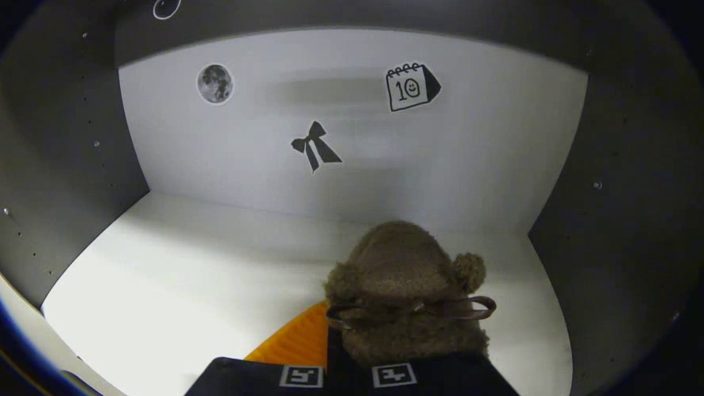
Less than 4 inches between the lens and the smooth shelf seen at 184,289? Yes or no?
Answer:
no
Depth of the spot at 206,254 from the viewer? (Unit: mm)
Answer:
206 millimeters
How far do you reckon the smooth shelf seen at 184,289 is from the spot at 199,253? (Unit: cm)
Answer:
4.8 centimeters
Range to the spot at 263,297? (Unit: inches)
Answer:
6.9 inches
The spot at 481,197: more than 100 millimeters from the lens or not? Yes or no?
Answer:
yes
